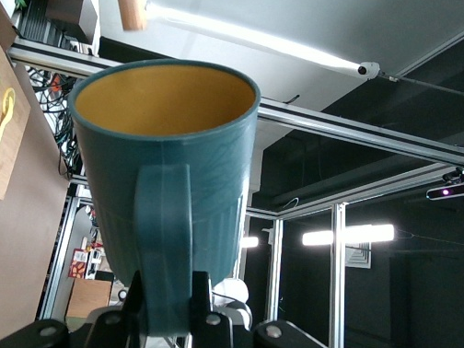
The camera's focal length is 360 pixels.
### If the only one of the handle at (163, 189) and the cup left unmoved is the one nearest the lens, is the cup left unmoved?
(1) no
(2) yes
1

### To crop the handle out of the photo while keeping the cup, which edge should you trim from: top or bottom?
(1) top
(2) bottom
2

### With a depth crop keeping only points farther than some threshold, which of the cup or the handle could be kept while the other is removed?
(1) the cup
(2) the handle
1

